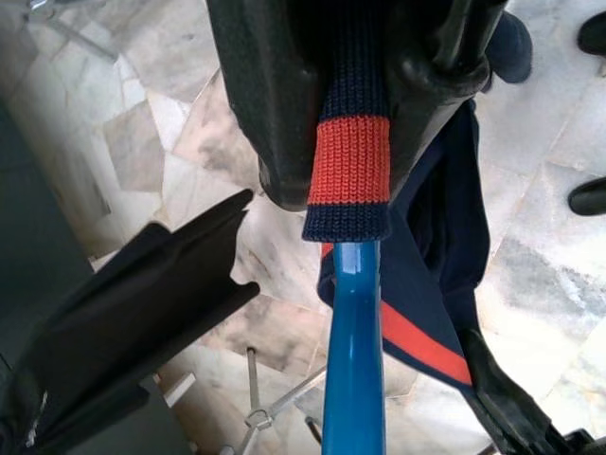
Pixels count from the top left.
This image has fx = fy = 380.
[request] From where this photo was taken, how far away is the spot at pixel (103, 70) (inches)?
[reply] Around 44.0in.
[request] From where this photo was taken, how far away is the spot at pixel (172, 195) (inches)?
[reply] Around 46.7in.
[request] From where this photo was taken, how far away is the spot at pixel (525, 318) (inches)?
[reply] Around 33.8in.
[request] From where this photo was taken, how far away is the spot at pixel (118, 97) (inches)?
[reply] Around 44.5in.
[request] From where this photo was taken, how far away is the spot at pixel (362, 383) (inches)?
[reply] Around 2.9in.
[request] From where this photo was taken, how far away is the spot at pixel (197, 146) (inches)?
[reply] Around 42.2in.
